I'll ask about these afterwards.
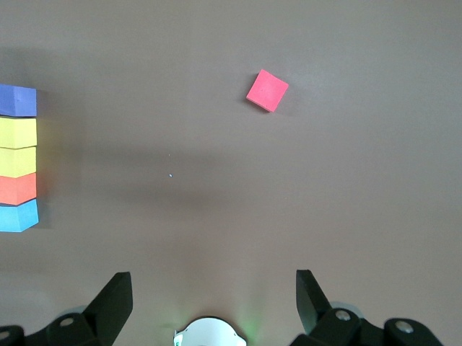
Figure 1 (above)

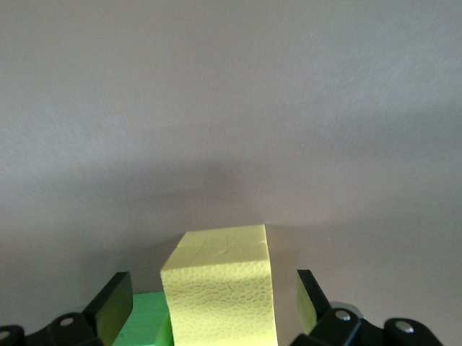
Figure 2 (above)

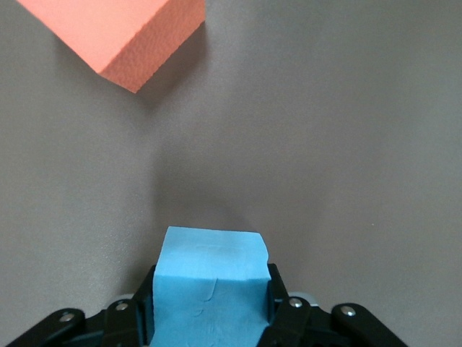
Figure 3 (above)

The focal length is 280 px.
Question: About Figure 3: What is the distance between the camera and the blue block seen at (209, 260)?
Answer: 14.2 centimeters.

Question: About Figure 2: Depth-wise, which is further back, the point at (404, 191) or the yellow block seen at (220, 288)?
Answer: The point at (404, 191).

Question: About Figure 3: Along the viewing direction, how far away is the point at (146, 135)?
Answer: 16.8 centimeters.

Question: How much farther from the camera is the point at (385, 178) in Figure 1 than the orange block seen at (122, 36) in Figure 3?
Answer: 52.2 centimeters.

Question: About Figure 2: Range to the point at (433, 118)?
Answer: 18.7 centimeters.

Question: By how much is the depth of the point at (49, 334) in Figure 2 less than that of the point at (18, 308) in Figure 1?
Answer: 63.8 centimeters.

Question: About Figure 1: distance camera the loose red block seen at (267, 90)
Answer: 53.7 centimeters.

